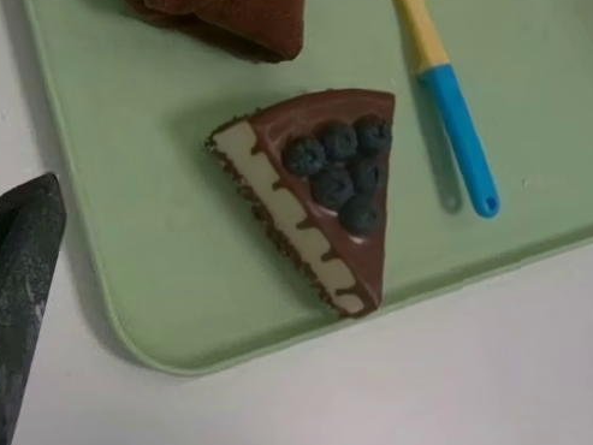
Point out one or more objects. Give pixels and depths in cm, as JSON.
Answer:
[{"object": "cake slice", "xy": [320, 187], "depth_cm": 29.7}]

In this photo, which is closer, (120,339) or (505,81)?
(120,339)

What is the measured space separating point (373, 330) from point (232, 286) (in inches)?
2.80

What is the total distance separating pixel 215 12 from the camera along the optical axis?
30.5 cm

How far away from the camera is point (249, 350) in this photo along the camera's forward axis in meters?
0.323

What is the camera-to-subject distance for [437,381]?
1.196ft

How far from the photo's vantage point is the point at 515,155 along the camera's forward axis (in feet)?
1.322

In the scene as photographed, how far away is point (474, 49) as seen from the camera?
402mm

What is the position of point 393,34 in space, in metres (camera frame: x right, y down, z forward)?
(0.048, -0.092, 0.382)

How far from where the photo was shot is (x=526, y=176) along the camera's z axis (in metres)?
0.404

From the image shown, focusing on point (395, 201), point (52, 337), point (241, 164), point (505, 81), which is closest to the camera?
point (52, 337)

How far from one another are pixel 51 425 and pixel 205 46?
0.169 m

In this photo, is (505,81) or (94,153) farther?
(505,81)

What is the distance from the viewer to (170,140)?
326mm

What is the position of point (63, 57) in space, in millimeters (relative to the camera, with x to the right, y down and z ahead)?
(-94, -67, 312)

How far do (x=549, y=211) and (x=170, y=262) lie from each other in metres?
0.206

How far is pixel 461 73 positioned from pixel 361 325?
0.141 metres

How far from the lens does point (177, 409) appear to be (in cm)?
31.0
